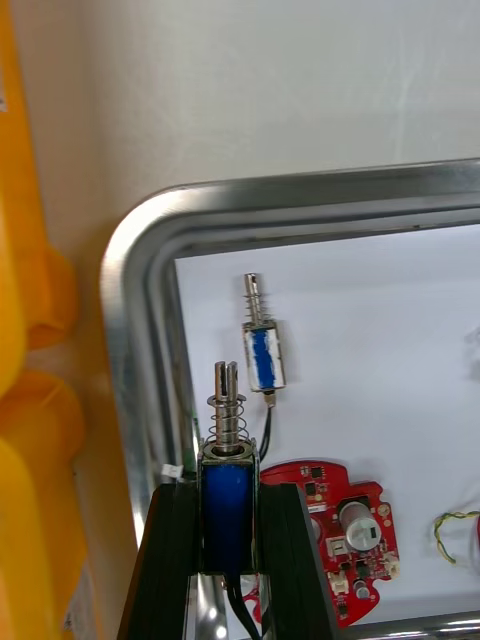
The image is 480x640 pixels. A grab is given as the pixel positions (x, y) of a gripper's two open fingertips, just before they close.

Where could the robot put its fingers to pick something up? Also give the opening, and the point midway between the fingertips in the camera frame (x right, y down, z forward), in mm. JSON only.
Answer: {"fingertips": [[217, 335], [298, 323]], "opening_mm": 38, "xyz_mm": [13, 9, 182]}

